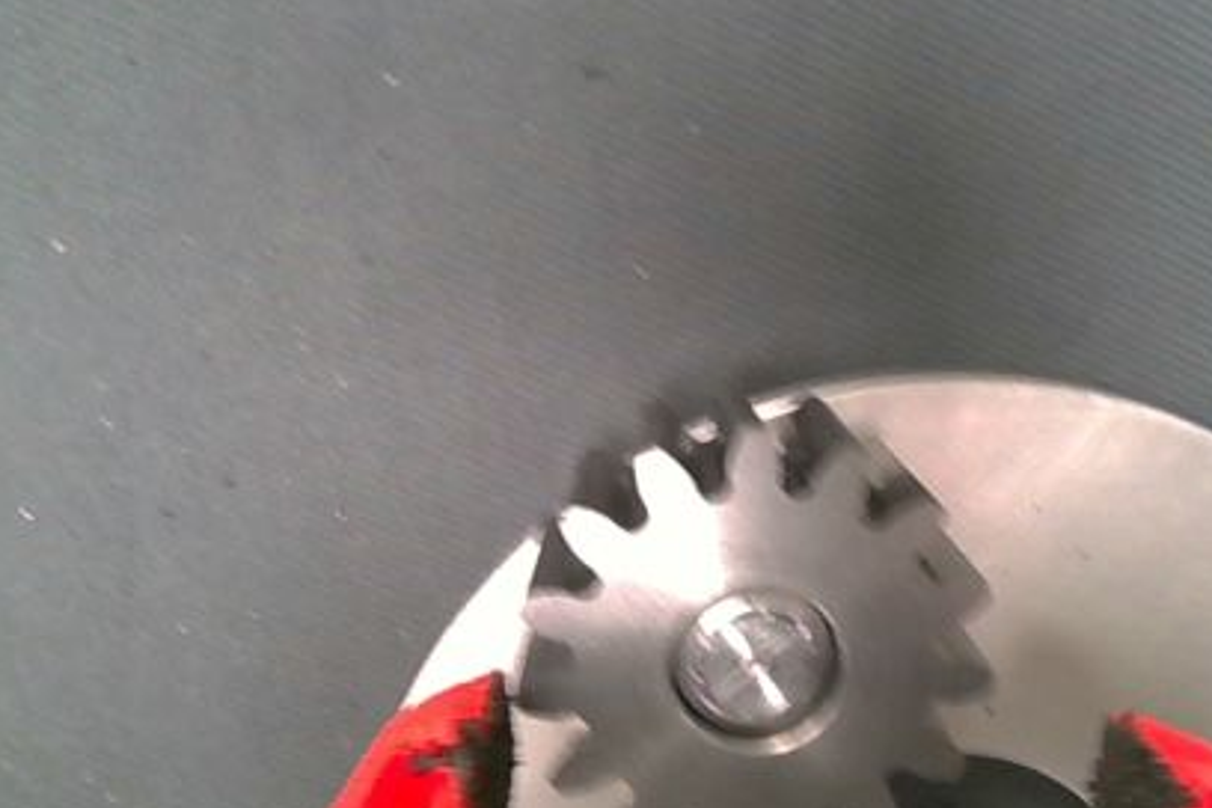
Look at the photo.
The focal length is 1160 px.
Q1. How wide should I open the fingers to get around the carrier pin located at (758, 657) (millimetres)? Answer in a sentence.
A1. The carrier pin located at (758, 657) measures 13 mm across.

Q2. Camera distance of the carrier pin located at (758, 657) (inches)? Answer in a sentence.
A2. The carrier pin located at (758, 657) lies at roughly 3.7 in from the camera.

